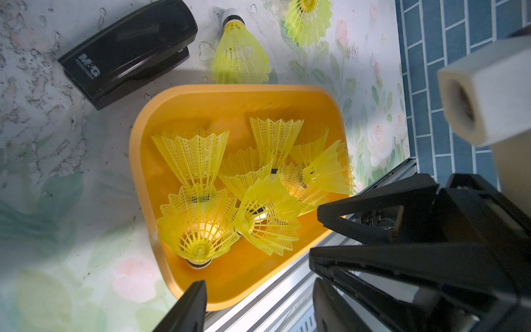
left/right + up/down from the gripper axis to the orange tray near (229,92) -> 2.5 cm left, 7.7 cm up
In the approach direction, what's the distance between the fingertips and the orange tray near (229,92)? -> 10.2 cm
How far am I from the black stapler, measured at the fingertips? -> 17.3 cm
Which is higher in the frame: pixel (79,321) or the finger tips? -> the finger tips
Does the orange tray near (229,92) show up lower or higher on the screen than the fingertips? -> higher
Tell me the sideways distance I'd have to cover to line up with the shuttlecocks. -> 5.1 cm left
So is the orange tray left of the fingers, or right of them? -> left
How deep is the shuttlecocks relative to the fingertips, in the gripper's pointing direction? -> 5.5 cm
